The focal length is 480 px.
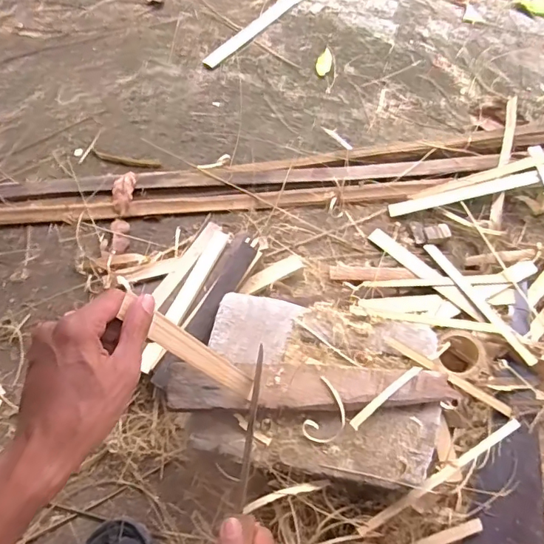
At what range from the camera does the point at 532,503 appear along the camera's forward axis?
594 mm

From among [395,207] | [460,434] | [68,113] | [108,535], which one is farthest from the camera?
[68,113]

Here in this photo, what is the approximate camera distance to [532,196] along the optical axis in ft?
2.574

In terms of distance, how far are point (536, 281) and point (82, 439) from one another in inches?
26.70

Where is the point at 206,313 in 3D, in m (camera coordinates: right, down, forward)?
(-0.089, 0.057, 0.657)

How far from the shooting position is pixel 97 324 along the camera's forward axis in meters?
0.338

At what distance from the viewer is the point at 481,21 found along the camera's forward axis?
0.981m

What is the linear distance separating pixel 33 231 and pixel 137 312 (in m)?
0.490

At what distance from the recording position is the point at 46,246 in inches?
29.82

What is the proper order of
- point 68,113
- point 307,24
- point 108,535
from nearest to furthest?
point 108,535, point 68,113, point 307,24

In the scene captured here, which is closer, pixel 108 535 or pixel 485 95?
pixel 108 535

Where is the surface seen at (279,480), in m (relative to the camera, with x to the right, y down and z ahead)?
(0.009, 0.237, 0.550)

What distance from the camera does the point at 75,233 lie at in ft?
2.508

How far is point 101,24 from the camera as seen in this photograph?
3.212 feet

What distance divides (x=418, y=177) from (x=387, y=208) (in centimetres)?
7.4

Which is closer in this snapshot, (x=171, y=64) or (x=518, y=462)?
(x=518, y=462)

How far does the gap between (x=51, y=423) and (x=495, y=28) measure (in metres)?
1.059

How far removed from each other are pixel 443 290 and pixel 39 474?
0.583m

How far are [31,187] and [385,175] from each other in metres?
0.576

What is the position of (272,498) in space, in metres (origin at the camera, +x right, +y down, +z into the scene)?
(0.000, 0.253, 0.541)

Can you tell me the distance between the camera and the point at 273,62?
0.923 m

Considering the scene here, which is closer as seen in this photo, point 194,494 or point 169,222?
point 194,494

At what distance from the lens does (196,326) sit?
0.652m
